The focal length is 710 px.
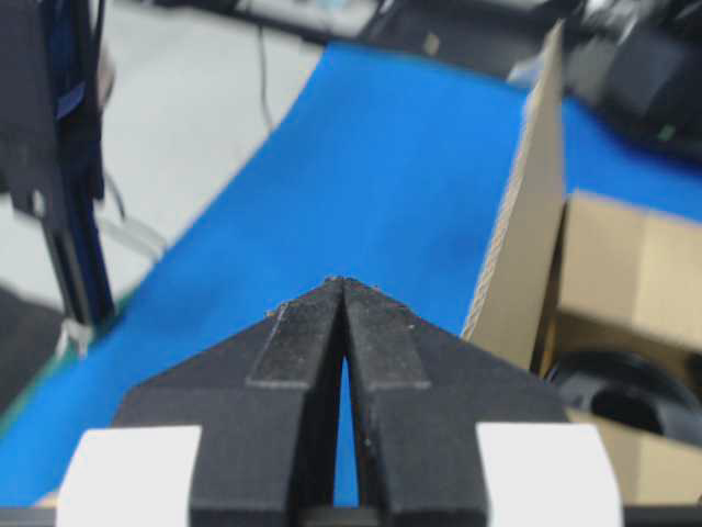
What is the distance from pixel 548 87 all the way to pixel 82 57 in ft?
0.68

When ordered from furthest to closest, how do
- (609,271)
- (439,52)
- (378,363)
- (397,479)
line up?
(439,52), (609,271), (378,363), (397,479)

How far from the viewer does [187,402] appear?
92 millimetres

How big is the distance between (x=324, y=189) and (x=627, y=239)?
0.25 meters

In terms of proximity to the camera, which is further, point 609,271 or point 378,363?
point 609,271

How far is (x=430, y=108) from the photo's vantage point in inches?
25.38

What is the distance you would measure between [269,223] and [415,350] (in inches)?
16.59

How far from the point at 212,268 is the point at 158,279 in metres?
0.04

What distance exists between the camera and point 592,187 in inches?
23.08

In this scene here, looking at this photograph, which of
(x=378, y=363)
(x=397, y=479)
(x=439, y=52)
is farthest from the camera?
(x=439, y=52)

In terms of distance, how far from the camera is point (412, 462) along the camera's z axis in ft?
0.26

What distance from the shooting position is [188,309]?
18.12 inches

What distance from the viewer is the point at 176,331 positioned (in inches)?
17.58

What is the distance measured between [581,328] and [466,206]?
0.22 meters

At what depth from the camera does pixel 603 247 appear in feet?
1.21

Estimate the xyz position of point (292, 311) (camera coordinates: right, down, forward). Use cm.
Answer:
(-1.0, 0.7, 13.0)

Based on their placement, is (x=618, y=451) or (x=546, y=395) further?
(x=618, y=451)

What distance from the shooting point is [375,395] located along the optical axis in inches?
3.49

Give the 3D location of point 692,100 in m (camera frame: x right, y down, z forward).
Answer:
(0.299, -0.150, 0.614)

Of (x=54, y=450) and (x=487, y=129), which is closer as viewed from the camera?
(x=54, y=450)

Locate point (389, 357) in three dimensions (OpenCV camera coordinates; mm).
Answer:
(7, 12, 107)

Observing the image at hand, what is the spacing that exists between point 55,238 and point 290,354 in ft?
1.05

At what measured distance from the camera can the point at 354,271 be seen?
48.8 centimetres
